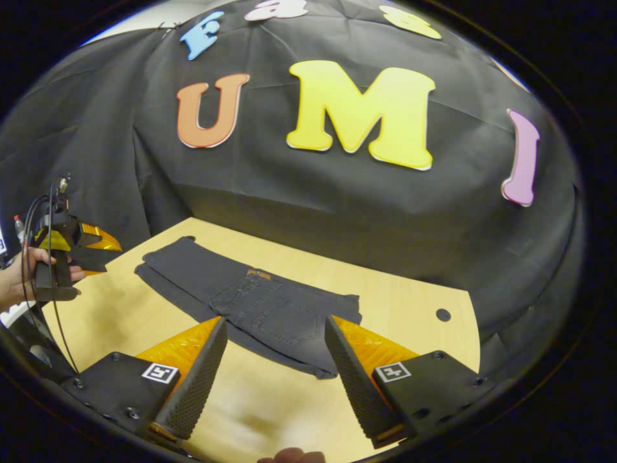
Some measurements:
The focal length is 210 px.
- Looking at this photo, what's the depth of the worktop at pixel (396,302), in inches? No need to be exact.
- 19 inches
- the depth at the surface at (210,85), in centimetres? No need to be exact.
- 47 centimetres
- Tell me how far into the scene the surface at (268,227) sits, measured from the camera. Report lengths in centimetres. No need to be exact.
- 68 centimetres
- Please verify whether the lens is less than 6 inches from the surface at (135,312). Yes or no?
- no
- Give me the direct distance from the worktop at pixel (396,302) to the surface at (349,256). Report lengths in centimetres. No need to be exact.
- 22 centimetres
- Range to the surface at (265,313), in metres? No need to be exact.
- 0.37 metres
